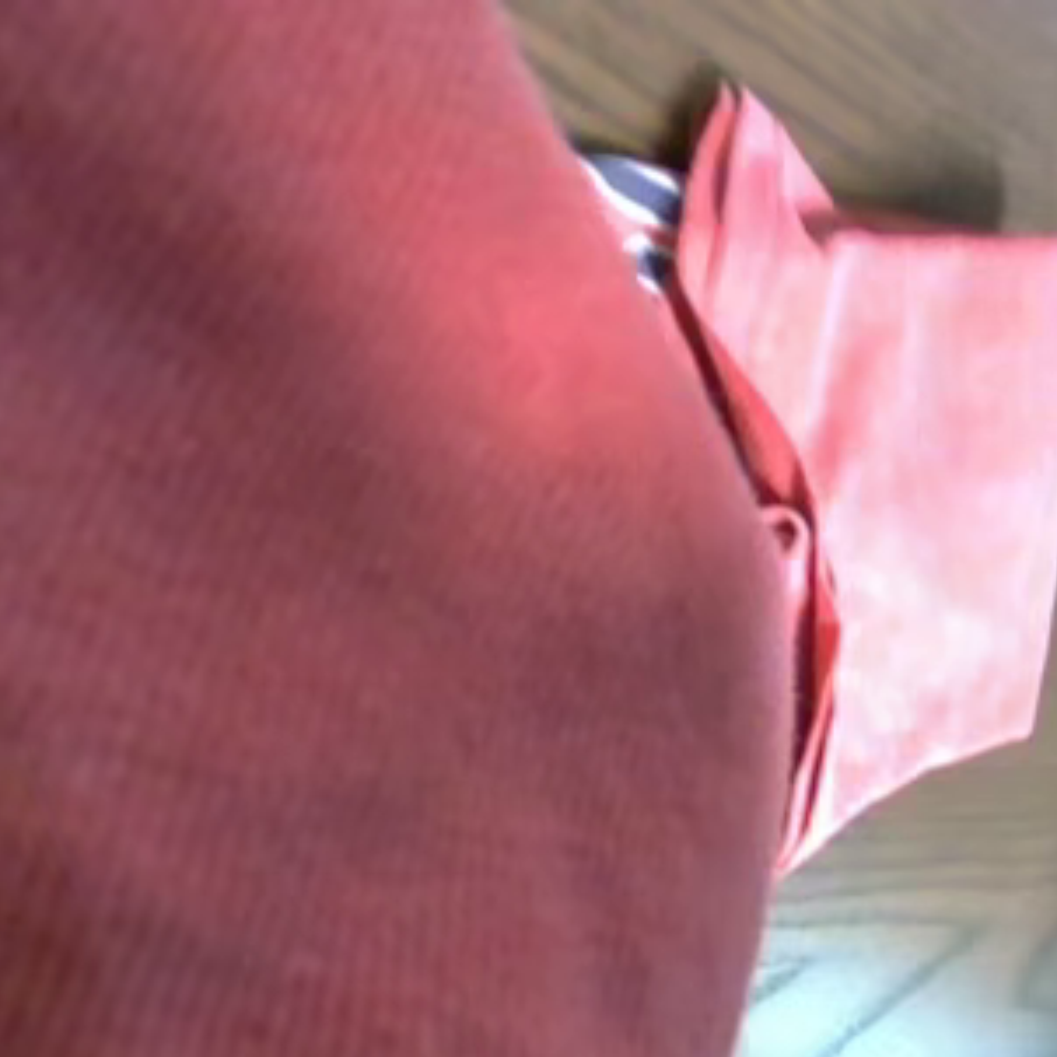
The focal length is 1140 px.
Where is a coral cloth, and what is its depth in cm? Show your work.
Location: (908, 337)
Edges: (809, 851), (898, 231)
Apparent size = √((898 - 809)² + (851 - 231)²) = 626 px
Real size ≈ 15.8 cm
Distance from the camera = focal length × real size / apparent size = 1140 × 15.8 / 626 = 28.8 cm
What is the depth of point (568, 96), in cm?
25.2
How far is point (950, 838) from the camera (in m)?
0.407
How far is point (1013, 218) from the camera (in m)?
0.366
